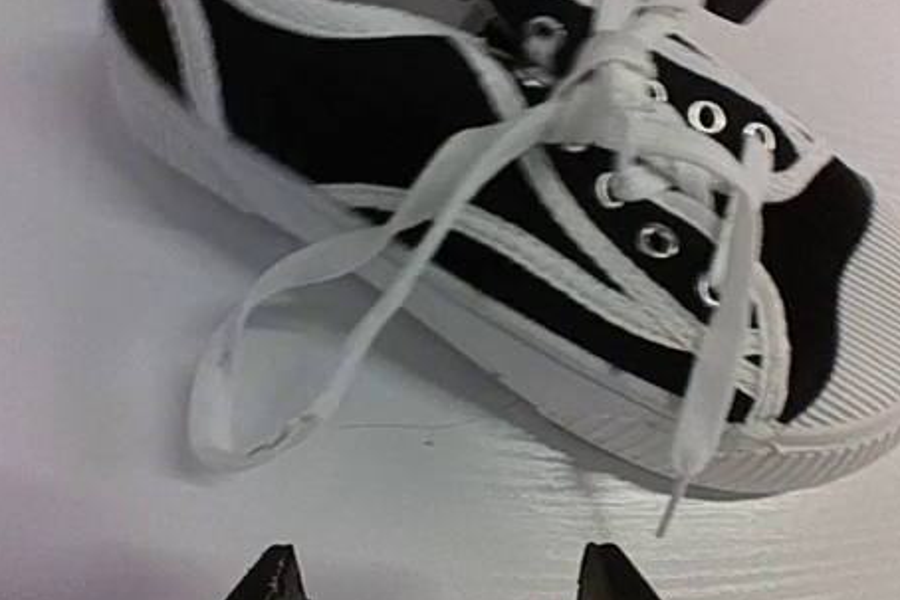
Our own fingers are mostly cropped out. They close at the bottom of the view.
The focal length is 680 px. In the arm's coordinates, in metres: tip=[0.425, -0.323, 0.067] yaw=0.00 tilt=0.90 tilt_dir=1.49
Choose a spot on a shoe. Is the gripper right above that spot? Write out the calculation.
Shoe: pixel (490, 133)
Going straight down, the gripper lands at: (420, 566)
Offset right in the picture ~ 0.007 m
Offset up in the picture ~ 0.076 m
Picture right, in the arm's axes = (cos(yaw), sin(yaw)) = (cos(0.00), sin(0.00)) = (1.000, 0.000)
Picture up, in the arm's axes = (-sin(yaw), cos(yaw)) = (0.000, 1.000)
Move = offset right * picture right + offset up * picture up = 0.007 * (1.000, 0.000) + 0.076 * (0.000, 1.000) = (0.007, 0.076) m
Target = tip + move = (0.425, -0.323) + (0.007, 0.076) = (0.432, -0.247) m
Length of the move = sqrt(0.007**2 + 0.076**2) = 0.076 m
Lined up (within 0.02 m)? 0.076 >= 0.02, so no
